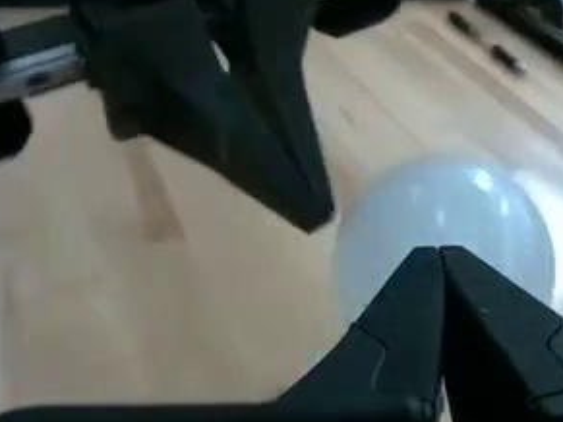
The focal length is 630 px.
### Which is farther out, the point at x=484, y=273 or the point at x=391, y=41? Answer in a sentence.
Comparing the point at x=391, y=41 and the point at x=484, y=273, the more distant object is the point at x=391, y=41.

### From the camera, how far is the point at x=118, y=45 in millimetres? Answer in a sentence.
The distance from the camera to the point at x=118, y=45 is 179 mm.

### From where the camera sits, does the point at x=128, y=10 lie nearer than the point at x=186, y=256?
Yes.

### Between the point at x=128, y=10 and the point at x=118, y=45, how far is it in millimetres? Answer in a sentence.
The point at x=128, y=10 lies at a distance from the point at x=118, y=45 of about 10 mm.

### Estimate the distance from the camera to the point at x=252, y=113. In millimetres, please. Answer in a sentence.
The distance between the lens and the point at x=252, y=113 is 187 mm.

